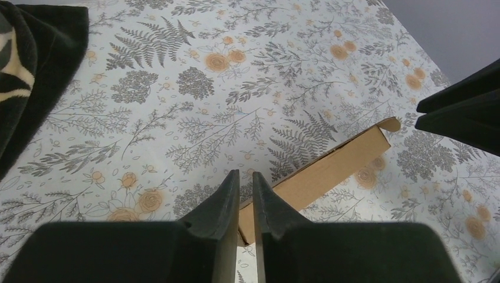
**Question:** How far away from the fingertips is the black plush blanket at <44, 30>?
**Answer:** 405 mm

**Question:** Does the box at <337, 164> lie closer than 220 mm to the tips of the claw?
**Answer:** yes

